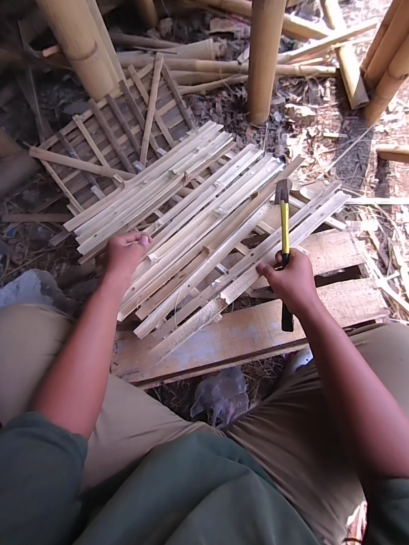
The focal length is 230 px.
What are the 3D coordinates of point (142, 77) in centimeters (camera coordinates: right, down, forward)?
(-19.1, -59.8, 70.4)

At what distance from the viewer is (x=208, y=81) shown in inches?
41.29

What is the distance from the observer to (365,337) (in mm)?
409

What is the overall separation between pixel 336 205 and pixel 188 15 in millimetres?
1346

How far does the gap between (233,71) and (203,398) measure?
1.23m

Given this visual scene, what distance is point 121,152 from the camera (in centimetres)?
76.3

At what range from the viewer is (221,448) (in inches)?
14.88

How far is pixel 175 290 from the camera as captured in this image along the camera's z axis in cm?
45.3

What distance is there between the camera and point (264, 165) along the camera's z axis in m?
0.57

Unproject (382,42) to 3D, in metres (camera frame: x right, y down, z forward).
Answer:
(0.629, -0.816, 0.813)

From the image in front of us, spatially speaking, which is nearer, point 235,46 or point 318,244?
point 318,244

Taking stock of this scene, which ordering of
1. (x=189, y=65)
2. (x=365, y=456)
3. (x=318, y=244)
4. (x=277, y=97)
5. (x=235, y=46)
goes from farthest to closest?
(x=235, y=46), (x=277, y=97), (x=189, y=65), (x=318, y=244), (x=365, y=456)

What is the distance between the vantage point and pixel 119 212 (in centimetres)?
57.4

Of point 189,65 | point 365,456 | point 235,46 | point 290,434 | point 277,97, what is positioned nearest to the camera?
point 365,456

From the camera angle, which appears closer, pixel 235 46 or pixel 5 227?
pixel 5 227

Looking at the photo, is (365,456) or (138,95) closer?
(365,456)

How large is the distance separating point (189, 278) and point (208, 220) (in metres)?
0.15

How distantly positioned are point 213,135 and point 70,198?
538 mm

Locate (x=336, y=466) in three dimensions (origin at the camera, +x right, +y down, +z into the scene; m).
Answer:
(0.200, 0.294, 0.347)

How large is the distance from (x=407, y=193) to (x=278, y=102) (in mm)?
652

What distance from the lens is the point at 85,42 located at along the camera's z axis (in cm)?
59.9

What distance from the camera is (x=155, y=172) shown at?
627 millimetres

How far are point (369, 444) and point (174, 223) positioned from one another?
1.651 ft
